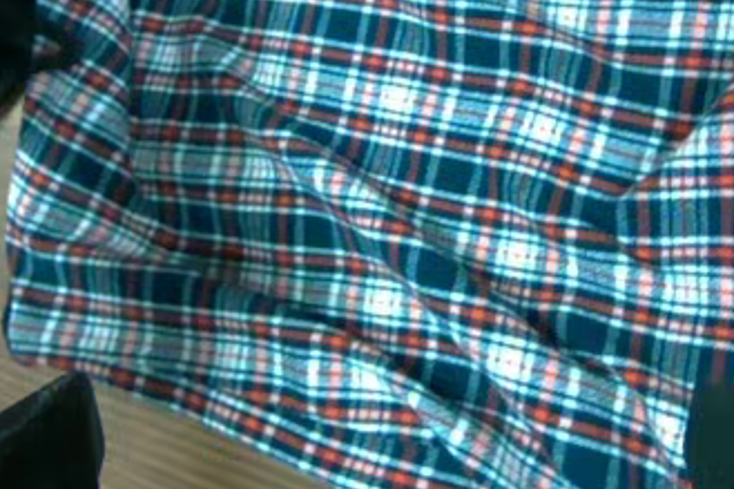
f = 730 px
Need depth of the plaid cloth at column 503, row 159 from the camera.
39.6 cm

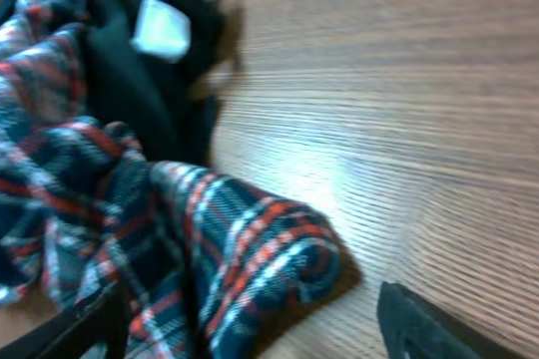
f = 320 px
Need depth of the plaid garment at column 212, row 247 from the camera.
14.2 cm

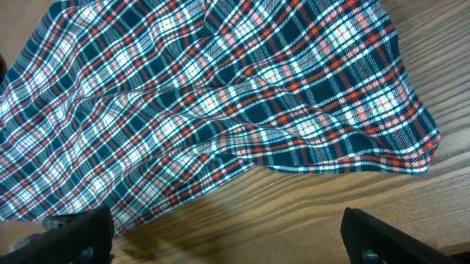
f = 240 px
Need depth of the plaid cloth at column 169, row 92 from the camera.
30.1 cm

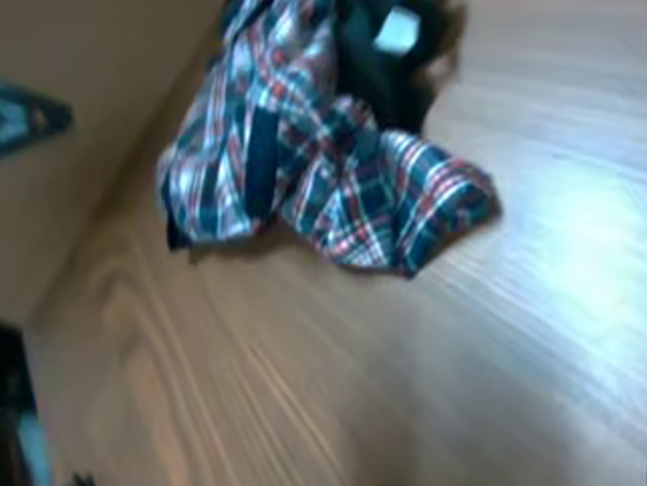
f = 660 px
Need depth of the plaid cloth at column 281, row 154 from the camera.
48.3 cm

